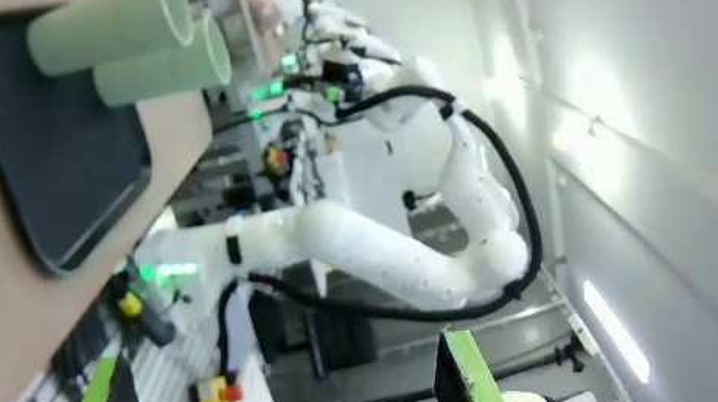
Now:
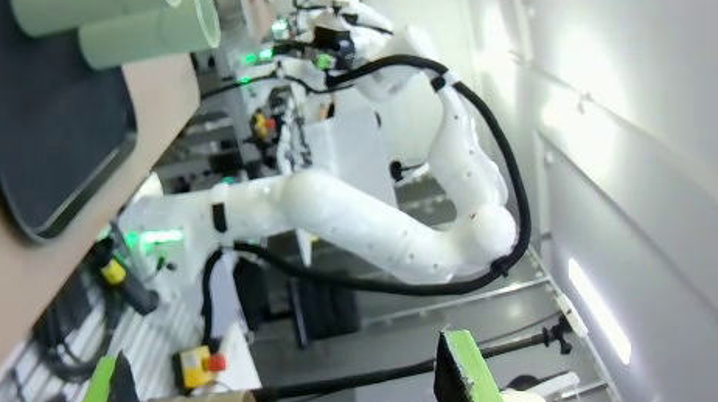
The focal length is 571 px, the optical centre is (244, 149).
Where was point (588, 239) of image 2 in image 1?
[601, 260]
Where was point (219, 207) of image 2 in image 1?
[234, 239]
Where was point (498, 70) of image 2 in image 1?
[508, 97]
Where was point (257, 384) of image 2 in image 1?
out of view
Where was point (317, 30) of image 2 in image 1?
[326, 63]
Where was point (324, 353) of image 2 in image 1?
[341, 383]
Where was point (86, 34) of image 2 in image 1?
[101, 74]
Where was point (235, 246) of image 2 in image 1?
[250, 277]
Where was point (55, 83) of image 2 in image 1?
[71, 121]
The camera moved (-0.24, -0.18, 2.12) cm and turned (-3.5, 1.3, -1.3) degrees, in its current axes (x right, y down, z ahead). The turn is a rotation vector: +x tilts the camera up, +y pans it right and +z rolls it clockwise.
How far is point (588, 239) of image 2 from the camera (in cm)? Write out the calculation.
Match in image 1: (601, 260)
Lens distortion: too large to triangulate
Estimated depth ~ 317.6 cm
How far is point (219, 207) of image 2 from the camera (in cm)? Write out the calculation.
Match in image 1: (234, 239)
Lens distortion: small
Corrected for the turn = (234, 239) rotated by (3.5, -1.3, 1.3) degrees = (220, 203)
Parallax in y = 203 - 207 = -4 px, too small to triangulate
Estimated depth ~ 105.8 cm
